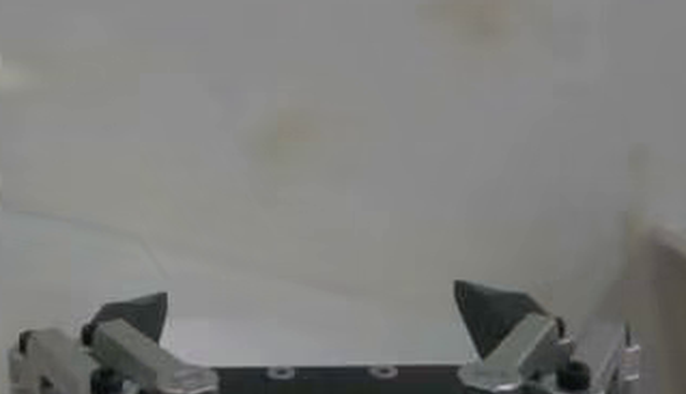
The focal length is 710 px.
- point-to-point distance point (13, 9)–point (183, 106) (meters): 0.19
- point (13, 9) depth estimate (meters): 0.65
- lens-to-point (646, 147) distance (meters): 0.76
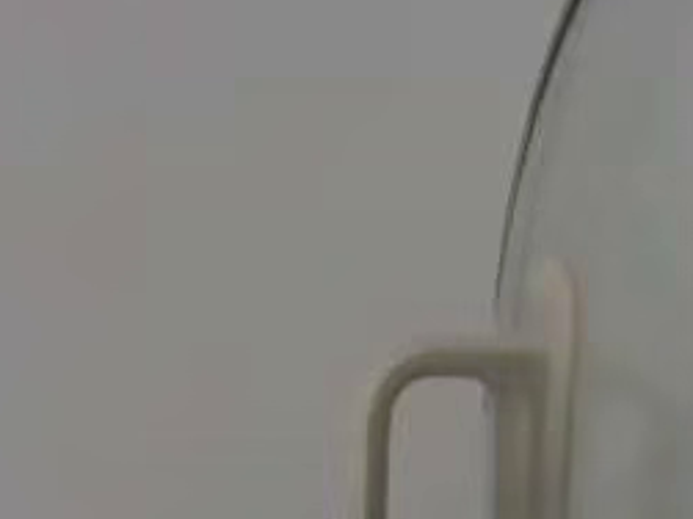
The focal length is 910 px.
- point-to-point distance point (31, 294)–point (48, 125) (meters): 0.10
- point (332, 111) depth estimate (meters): 0.54
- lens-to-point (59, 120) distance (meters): 0.55
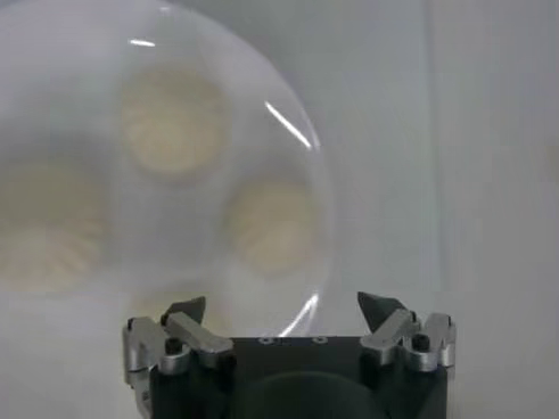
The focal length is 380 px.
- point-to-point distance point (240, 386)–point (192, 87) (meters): 0.23
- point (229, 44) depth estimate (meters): 0.30
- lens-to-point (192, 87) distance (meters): 0.29
